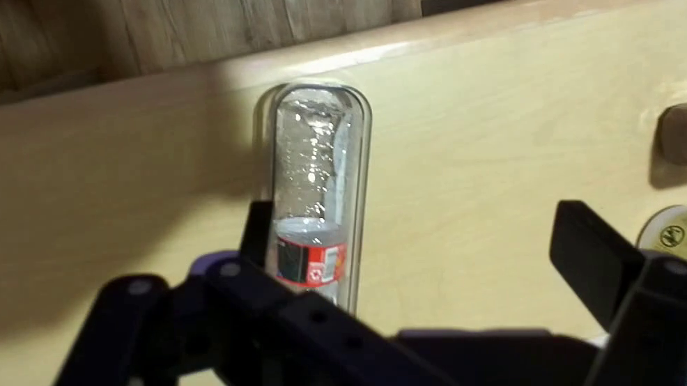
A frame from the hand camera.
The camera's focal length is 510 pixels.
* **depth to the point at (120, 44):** 1251 mm
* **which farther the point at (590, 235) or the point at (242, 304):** the point at (590, 235)
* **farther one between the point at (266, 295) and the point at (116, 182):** the point at (116, 182)
